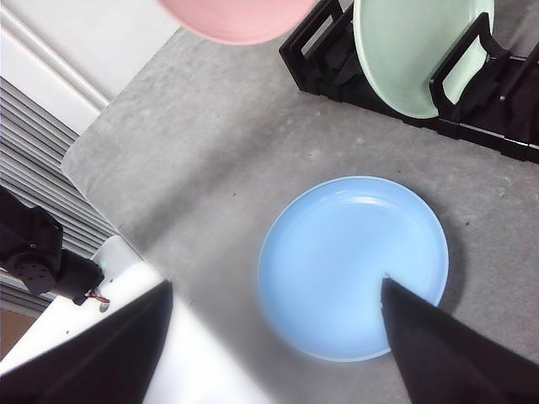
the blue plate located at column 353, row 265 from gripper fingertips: 0.291 meters
